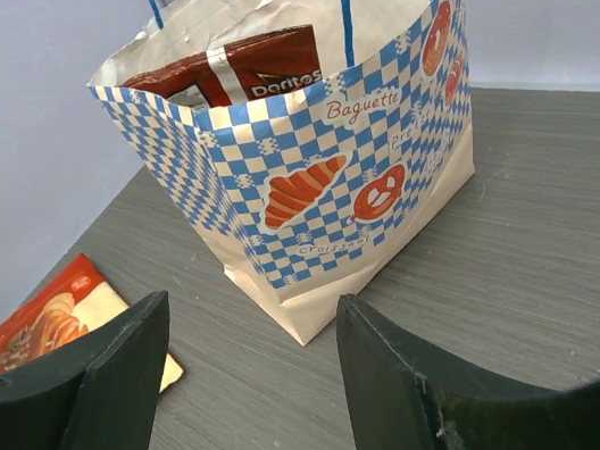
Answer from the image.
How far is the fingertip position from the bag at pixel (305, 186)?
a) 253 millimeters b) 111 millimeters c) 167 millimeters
c) 167 millimeters
